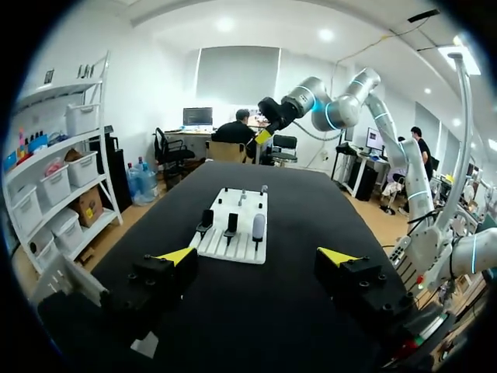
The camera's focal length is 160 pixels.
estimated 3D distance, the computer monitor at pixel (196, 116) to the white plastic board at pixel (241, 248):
283.6 centimetres
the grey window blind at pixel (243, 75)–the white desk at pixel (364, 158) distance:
248.5 centimetres
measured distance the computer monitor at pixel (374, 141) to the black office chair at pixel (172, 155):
330.8 centimetres
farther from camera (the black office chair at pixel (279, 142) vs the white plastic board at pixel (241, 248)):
the black office chair
